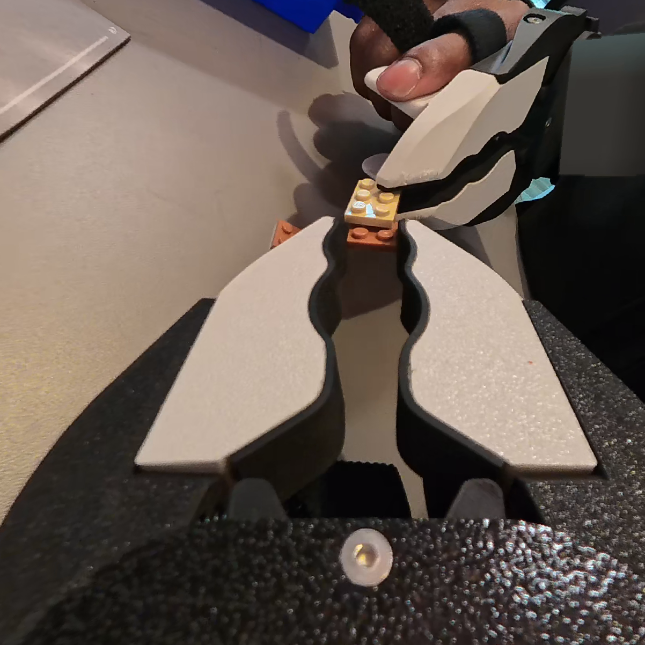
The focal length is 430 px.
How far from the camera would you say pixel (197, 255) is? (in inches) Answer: 6.7
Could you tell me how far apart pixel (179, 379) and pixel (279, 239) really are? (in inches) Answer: 4.6
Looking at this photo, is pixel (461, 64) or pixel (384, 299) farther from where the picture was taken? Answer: pixel (384, 299)
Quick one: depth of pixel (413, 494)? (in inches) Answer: 7.2
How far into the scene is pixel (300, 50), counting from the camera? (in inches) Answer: 10.5
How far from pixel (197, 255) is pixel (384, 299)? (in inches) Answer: 3.7
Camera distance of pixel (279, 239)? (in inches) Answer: 7.3
